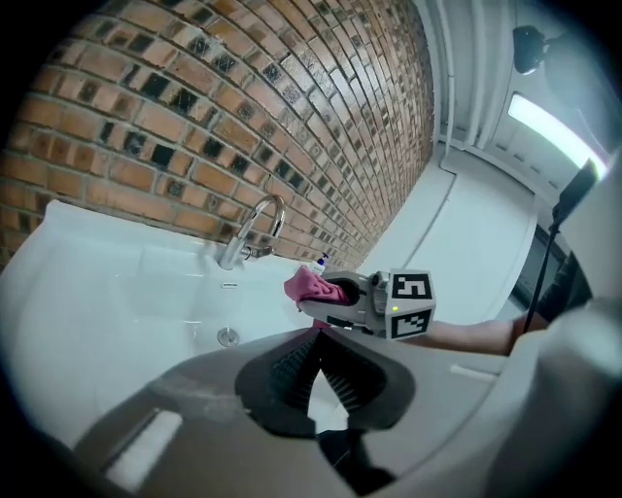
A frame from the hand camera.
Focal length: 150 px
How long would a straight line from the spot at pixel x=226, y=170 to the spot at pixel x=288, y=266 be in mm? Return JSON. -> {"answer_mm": 456}
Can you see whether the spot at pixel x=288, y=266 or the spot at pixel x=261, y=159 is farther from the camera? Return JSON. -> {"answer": "spot at pixel x=288, y=266"}
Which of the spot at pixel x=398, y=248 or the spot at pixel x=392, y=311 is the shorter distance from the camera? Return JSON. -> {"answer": "spot at pixel x=392, y=311"}
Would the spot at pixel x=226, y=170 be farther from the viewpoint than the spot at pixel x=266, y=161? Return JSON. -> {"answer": false}
